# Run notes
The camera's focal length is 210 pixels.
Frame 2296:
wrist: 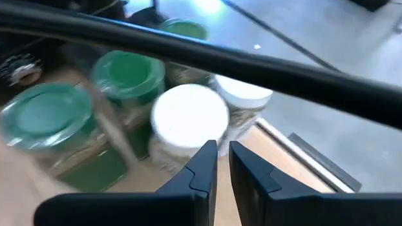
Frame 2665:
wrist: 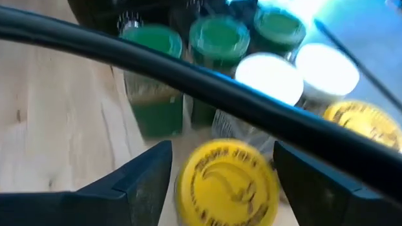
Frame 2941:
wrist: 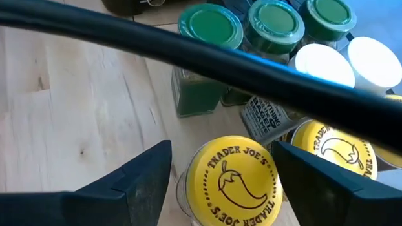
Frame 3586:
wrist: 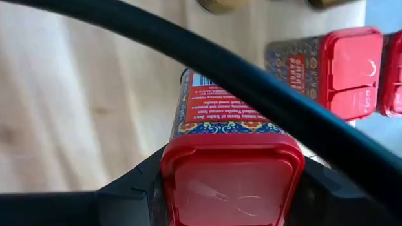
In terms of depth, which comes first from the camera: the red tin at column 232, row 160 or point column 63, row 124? The red tin at column 232, row 160
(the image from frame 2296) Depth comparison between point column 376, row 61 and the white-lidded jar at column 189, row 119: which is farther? Point column 376, row 61
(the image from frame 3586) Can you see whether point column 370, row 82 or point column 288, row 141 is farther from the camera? Point column 370, row 82
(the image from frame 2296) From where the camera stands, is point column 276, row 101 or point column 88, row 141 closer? Point column 88, row 141
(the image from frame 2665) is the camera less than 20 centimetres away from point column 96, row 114 Nope
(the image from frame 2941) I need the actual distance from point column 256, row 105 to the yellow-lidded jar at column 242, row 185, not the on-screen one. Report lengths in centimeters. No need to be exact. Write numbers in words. Twelve centimetres
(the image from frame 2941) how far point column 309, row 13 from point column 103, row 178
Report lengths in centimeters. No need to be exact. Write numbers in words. Eighteen centimetres
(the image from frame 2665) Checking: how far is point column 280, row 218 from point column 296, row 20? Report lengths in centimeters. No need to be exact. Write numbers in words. Eighteen centimetres
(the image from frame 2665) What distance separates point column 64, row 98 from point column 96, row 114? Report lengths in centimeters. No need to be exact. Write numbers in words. Five centimetres
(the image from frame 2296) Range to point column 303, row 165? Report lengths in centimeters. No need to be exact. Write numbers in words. Twenty-four centimetres
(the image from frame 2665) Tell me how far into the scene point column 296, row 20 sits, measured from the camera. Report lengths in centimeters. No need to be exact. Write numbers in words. Seventeen centimetres
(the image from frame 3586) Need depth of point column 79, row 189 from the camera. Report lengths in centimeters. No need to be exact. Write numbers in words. Twenty-five centimetres
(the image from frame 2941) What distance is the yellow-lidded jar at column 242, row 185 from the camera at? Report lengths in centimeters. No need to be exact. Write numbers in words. Ten centimetres
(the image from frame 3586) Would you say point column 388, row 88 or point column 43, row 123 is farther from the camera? Point column 43, row 123
